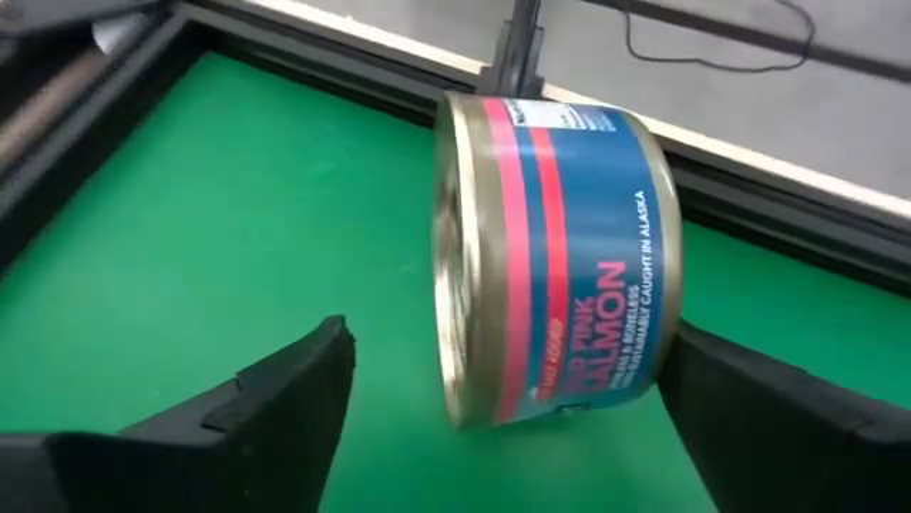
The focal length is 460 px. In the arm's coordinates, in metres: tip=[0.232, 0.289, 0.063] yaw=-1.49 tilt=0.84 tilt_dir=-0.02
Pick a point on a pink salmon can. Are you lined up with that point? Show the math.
Pink salmon can: pixel (555, 257)
Where the gripper would land, going straight down: (502, 341)
Error right in the picture ≈ 0.003 m
Error up in the picture ≈ 0.005 m
Picture right, in the arm's axes = (cos(yaw), sin(yaw)) = (cos(-1.49), sin(-1.49)) = (0.081, -0.997)
Picture up, in the arm's axes = (-sin(yaw), cos(yaw)) = (0.997, 0.081)
Move = error right × picture right + error up × picture up = 0.003 × (0.081, -0.997) + 0.005 × (0.997, 0.081) = (0.005, -0.003) m
Goal = tip + move = (0.232, 0.289) + (0.005, -0.003) = (0.237, 0.286) m
Length of the move = √(0.005² + (-0.003)²) = 0.006 m
Lined up (within 0.02 m)? 0.006 < 0.02, so yes
